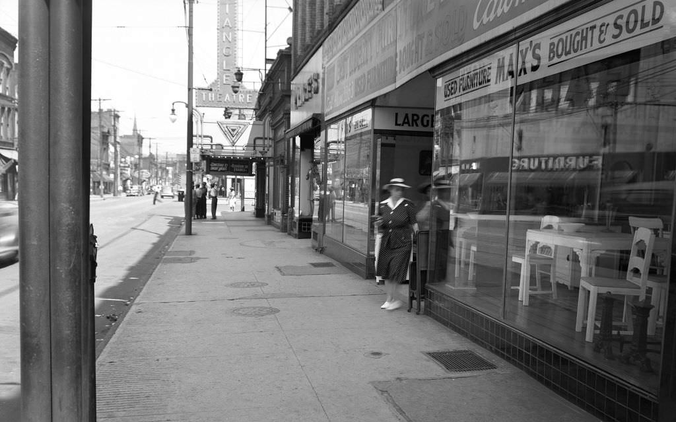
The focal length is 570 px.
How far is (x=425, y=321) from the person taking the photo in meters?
7.11

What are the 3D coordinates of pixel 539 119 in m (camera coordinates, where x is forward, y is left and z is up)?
(6.49, -2.31, 1.05)

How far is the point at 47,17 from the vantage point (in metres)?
2.43

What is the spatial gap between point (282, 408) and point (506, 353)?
7.68 ft

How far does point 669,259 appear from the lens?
3498mm

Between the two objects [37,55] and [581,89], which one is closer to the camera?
[37,55]

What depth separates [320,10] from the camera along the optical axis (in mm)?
16297

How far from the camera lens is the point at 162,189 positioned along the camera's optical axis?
222 feet

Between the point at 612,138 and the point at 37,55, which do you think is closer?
the point at 37,55

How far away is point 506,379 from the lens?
4.99m

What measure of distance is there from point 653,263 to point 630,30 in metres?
1.96

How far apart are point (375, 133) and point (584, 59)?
5450 millimetres

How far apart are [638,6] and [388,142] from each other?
6.24m

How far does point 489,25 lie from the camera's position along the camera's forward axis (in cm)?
584

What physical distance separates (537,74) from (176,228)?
18770mm

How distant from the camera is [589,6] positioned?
455cm

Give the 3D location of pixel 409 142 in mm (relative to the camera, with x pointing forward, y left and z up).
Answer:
(10523, -1332, 1277)

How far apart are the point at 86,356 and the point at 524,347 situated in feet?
12.6

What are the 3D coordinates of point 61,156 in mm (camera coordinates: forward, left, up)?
(2465, 1203, 236)

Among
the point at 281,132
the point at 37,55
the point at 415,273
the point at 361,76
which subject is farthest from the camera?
the point at 281,132

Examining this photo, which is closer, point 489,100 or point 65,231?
point 65,231

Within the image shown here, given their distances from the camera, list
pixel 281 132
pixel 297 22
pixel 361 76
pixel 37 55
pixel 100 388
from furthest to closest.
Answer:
1. pixel 281 132
2. pixel 297 22
3. pixel 361 76
4. pixel 100 388
5. pixel 37 55

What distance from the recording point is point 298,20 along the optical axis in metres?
18.1
